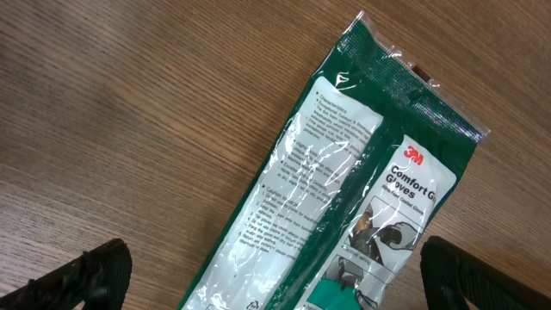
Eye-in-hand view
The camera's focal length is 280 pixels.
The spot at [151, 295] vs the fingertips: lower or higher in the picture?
lower
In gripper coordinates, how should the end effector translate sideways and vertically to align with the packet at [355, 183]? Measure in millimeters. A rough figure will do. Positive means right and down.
(53, 27)
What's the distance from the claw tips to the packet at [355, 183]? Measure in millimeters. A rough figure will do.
107
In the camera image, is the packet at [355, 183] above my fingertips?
yes
